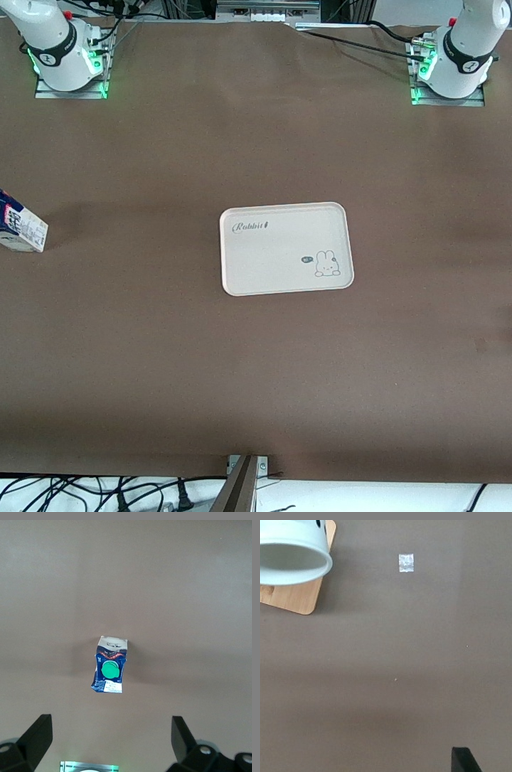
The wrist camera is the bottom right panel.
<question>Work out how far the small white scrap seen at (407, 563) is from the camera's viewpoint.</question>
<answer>22.2 in.</answer>
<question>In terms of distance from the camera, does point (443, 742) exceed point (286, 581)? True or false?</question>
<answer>True.</answer>
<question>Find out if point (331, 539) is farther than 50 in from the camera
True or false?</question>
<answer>False.</answer>
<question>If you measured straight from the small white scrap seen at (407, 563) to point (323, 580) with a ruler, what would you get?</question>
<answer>5.6 in.</answer>
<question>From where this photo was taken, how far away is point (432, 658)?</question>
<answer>23.1 in.</answer>
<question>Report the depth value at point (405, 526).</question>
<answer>21.9 in.</answer>
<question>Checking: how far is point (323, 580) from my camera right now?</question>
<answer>22.0 in.</answer>
